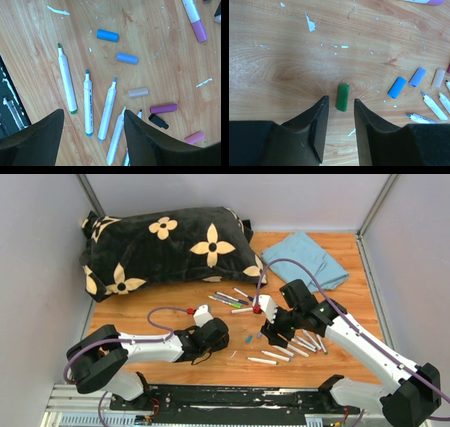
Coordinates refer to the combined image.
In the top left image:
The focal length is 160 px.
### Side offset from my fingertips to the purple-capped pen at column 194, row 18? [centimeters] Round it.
14 right

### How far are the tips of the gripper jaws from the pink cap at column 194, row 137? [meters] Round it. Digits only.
0.22

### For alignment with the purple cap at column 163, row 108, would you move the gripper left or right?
right

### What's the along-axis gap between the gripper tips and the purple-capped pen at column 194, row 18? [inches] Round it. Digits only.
6

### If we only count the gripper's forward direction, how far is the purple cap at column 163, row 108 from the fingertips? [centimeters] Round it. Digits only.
7

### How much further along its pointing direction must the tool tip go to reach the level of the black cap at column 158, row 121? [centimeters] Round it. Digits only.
5

